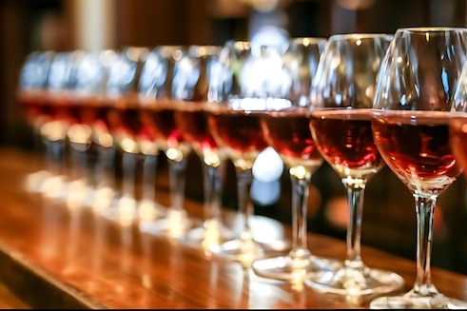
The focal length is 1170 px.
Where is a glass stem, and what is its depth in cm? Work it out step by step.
Location: (424, 243)
Opposite edges: (423, 296), (425, 195)
Size in the image = √((425 − 423)² + (296 − 195)²) = 101 px
Real size ≈ 7.1 cm
Depth = focal length × real size / size in the image = 1170 × 7.1 / 101 = 82.2 cm
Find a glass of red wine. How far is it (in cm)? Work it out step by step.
Location: (349, 149)
Opposite edges: (345, 35), (355, 300)
Size in the image = √((355 − 345)² + (300 − 35)²) = 265 px
Real size ≈ 20.2 cm
Depth = focal length × real size / size in the image = 1170 × 20.2 / 265 = 89.2 cm
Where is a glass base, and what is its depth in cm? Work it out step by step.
Location: (356, 281)
Opposite edges: (304, 281), (404, 281)
Size in the image = 404 − 304 = 100 px
Real size ≈ 7.6 cm
Depth = focal length × real size / size in the image = 1170 × 7.6 / 100 = 88.9 cm
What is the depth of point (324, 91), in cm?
89.8
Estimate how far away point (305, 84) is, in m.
0.963
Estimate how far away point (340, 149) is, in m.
0.880
